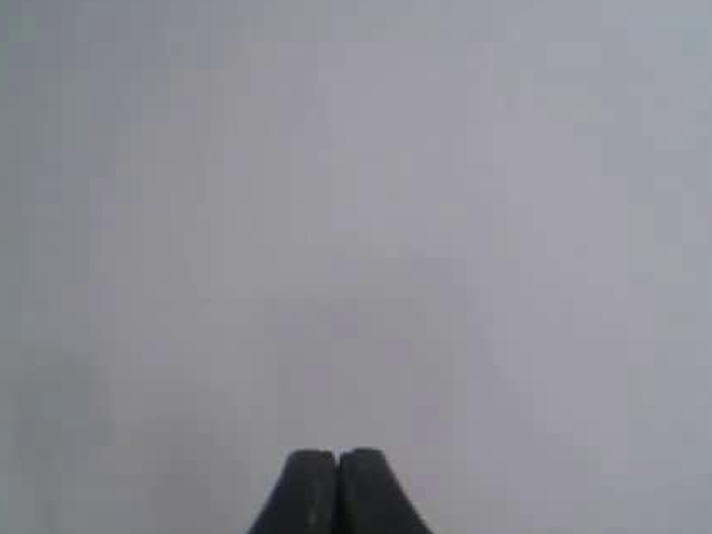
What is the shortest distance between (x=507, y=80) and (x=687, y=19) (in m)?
0.089

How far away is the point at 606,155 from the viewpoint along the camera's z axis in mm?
428

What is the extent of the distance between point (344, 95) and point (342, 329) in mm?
137

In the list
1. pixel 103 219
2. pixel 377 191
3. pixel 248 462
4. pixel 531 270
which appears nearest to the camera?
pixel 531 270

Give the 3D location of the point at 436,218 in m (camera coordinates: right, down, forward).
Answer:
(0.045, -0.027, 0.463)

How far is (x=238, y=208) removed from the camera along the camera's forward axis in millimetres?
513

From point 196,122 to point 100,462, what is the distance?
0.786ft

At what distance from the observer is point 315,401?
1.629 feet

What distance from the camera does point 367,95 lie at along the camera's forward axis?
477 mm

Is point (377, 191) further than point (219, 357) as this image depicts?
No

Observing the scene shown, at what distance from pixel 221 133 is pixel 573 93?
213mm

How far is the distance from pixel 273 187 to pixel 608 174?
194 millimetres

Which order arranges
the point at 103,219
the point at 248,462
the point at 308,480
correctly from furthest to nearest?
the point at 103,219
the point at 248,462
the point at 308,480

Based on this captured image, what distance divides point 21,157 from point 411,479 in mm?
348

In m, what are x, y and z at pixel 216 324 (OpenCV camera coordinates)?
(-0.089, 0.036, 0.523)

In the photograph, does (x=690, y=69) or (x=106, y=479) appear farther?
(x=106, y=479)

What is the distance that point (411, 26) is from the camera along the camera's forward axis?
466 millimetres

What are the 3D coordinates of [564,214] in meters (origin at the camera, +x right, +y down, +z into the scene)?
(0.108, -0.027, 0.436)

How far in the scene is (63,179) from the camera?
1.857 ft

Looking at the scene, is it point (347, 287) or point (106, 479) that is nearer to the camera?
point (347, 287)

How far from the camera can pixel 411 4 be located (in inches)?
18.34

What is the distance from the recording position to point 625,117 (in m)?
0.424

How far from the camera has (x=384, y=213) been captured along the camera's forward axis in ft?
1.559
